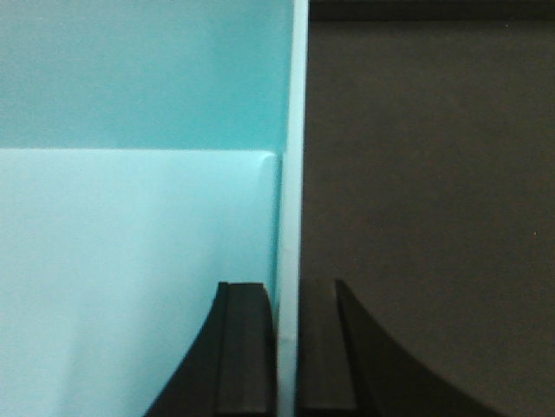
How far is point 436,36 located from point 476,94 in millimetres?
157

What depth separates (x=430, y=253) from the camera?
1.716ft

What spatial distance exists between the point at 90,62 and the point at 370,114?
523mm

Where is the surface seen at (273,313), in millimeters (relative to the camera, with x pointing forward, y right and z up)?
(104, -1, -29)

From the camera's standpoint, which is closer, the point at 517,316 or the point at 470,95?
the point at 517,316

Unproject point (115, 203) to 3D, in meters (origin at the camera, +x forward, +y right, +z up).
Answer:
(0.224, -0.085, -0.005)

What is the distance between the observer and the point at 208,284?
0.218m

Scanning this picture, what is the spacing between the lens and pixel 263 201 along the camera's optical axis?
23.0 centimetres

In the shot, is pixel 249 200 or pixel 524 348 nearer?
pixel 249 200

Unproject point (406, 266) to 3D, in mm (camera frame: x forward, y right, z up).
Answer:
(513, 152, -86)

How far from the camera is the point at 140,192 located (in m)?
0.228

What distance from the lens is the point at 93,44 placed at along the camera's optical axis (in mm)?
202

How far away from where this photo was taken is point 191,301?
21.8 cm

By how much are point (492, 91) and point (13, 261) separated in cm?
71.2

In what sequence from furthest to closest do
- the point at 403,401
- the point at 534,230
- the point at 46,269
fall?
the point at 534,230 → the point at 46,269 → the point at 403,401

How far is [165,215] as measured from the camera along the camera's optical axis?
22.1cm

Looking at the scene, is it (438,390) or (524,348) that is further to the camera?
(524,348)

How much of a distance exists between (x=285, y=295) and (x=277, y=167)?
0.144 metres

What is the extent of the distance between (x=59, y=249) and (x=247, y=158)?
10.6 centimetres

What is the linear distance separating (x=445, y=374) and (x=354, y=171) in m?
0.280

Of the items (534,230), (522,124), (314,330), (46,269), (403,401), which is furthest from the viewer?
(522,124)

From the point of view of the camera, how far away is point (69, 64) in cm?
21.3

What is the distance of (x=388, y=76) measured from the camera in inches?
28.65
